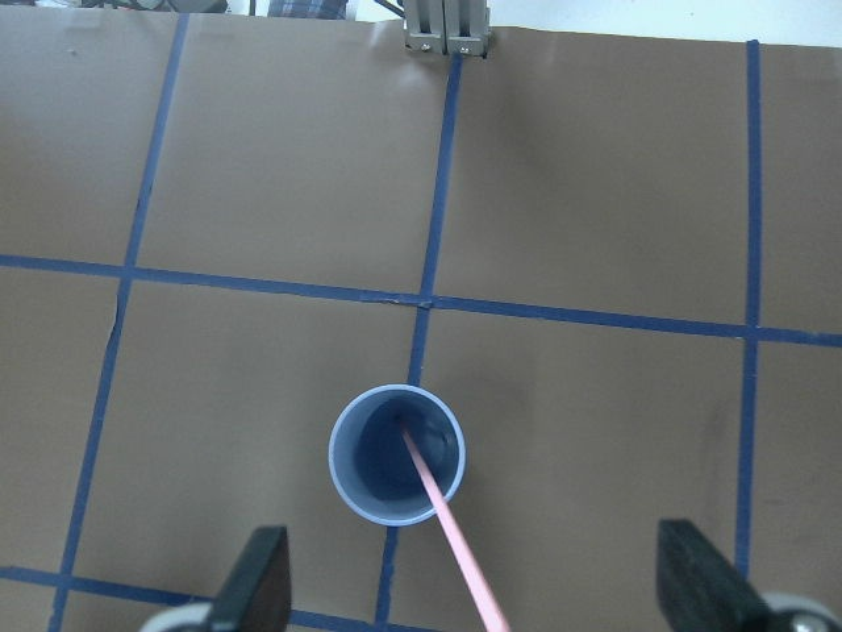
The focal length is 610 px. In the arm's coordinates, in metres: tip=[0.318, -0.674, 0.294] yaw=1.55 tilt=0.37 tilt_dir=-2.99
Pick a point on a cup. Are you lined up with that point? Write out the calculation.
Cup: pixel (375, 477)
Spot straight below the gripper: (471, 497)
Error right in the image ≈ -0.066 m
Error up in the image ≈ 0.016 m
Image right, in the arm's axes = (cos(yaw), sin(yaw)) = (cos(1.55), sin(1.55)) = (0.021, 1.000)
Image up, in the arm's axes = (-sin(yaw), cos(yaw)) = (-1.000, 0.021)
Move = error right × image right + error up × image up = -0.066 × (0.021, 1.000) + 0.016 × (-1.000, 0.021) = (-0.017, -0.066) m
New position = tip + move = (0.318, -0.674) + (-0.017, -0.066) = (0.301, -0.740) m
Distance to move = √((-0.017)² + (-0.066)²) = 0.068 m
Lined up (within 0.02 m)? 0.068 ≥ 0.02, so no
